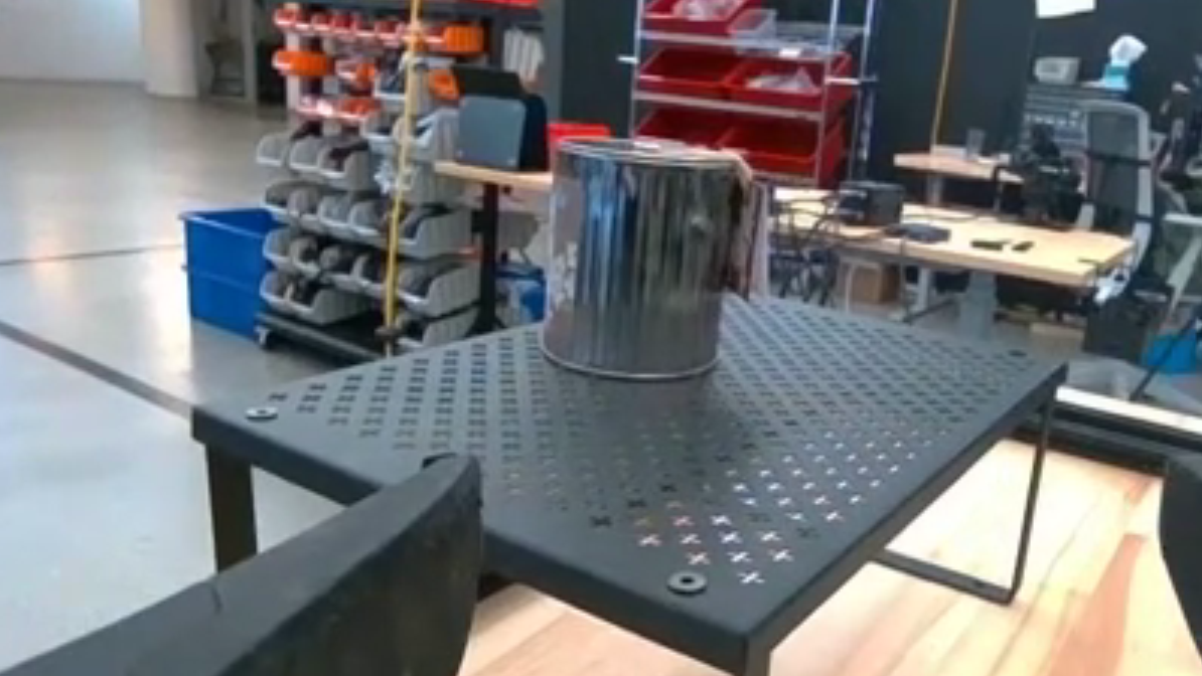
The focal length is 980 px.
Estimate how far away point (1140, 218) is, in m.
3.092
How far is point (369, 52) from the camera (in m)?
3.041
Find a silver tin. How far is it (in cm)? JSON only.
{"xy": [638, 255], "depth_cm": 38.7}
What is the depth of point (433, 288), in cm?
302.1
